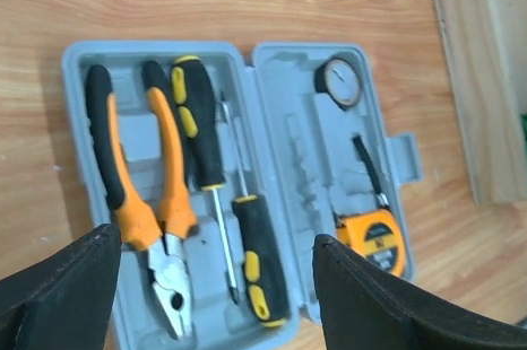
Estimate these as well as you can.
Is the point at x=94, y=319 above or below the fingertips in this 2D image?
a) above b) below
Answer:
b
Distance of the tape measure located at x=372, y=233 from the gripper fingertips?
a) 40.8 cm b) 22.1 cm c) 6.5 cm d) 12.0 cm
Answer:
b
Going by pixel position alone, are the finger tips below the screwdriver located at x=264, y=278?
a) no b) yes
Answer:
a
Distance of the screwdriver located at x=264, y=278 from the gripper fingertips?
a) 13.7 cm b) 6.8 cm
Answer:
a
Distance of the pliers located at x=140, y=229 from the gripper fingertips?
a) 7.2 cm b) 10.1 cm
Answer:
b
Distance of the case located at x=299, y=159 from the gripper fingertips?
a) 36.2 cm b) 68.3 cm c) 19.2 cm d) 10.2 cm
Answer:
c
